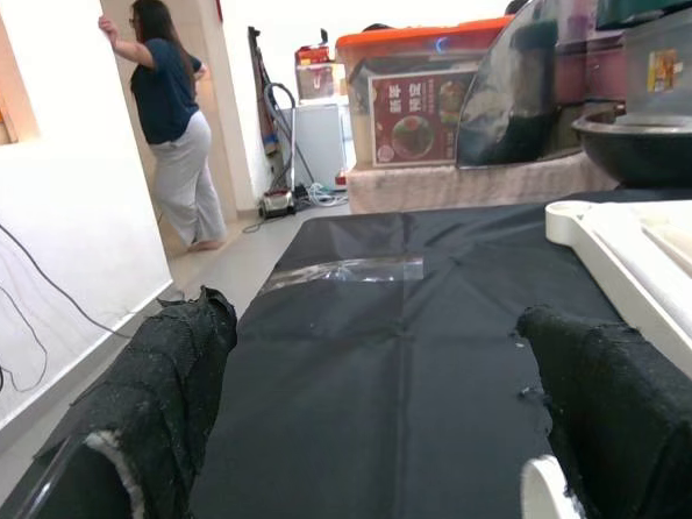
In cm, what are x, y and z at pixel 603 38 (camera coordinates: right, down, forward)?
(48.6, -41.7, 88.6)

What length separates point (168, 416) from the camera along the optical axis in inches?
2.75

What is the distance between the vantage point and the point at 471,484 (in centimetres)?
22.5

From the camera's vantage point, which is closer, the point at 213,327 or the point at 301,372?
the point at 213,327

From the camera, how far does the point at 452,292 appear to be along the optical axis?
1.380 ft

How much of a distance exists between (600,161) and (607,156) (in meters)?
0.02

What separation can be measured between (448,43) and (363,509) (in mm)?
927

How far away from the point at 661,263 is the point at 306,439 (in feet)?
0.99

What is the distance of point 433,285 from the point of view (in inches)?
17.23

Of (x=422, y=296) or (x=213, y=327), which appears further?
(x=422, y=296)

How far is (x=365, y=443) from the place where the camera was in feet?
0.84

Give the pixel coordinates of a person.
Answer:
[178, 156]

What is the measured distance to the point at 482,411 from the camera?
0.893 ft

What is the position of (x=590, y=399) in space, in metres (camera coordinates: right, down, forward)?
(0.040, 0.023, 0.077)

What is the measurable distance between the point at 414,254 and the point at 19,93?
4.650 ft

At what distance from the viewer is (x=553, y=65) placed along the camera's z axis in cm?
95.5

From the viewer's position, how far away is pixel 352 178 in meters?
1.02
